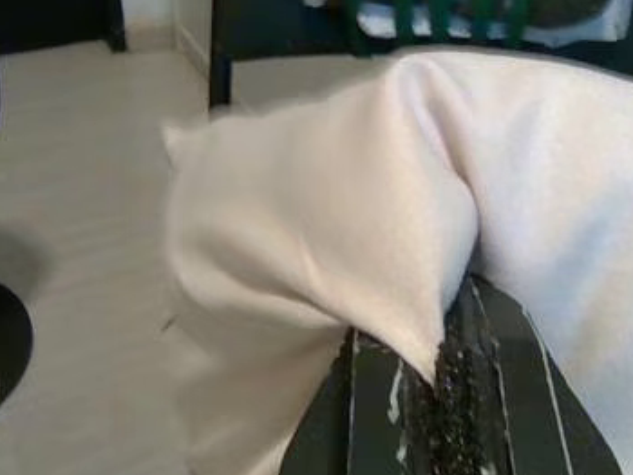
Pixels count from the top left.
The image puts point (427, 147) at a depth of one hundred three millimetres.
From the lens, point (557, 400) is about seventy-six millimetres away.
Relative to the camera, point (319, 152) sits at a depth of one hundred fourteen millimetres.
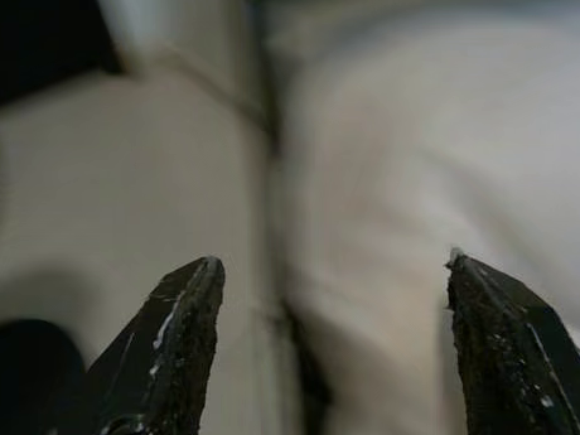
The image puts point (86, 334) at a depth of eight hundred one millimetres.
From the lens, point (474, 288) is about one hundred one millimetres away.
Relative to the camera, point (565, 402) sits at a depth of seventy-four millimetres.
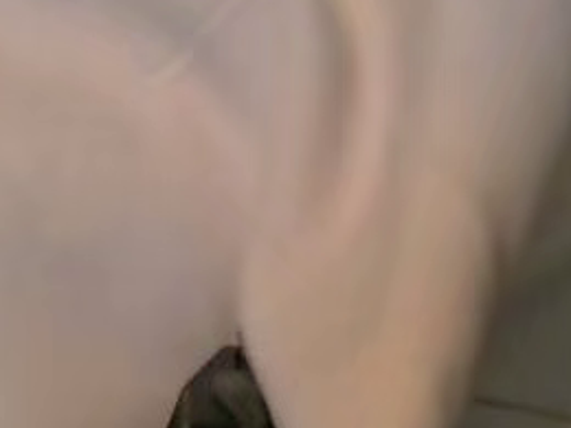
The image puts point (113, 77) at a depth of one hundred twenty-three millimetres.
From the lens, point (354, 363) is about eighty-one millimetres away.
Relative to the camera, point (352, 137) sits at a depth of one hundred fourteen millimetres.
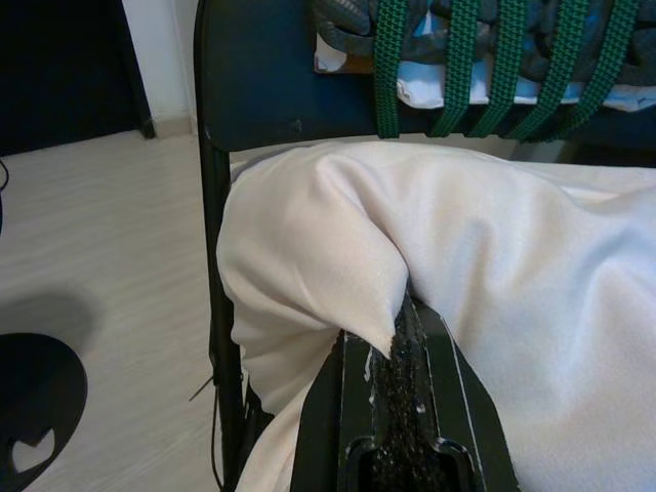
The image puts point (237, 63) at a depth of two hundred forty-one millimetres.
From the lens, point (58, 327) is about eight hundred thirty-three millimetres away.
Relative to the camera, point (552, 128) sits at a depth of two hundred fifty-five millimetres.
